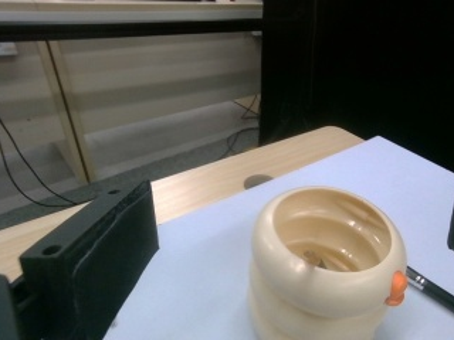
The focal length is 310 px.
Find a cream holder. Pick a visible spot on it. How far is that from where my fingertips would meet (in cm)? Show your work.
Where the fingertips would meet: pixel (297, 190), depth ≈ 11.4 cm
Cream holder: pixel (342, 234), depth ≈ 24.8 cm
Forward = object depth - fingertip depth = 24.8 - 11.4 = 13.4 cm
Right of the fingertips ≈ 4.8 cm
Down from the fingertips ≈ 4.4 cm
Distance = √(forward² + right² + down²) = √(13.4² + 4.8² + 4.4²) = 14.9 cm
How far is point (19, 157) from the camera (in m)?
1.205
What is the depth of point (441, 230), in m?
0.358
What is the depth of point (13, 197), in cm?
124.7
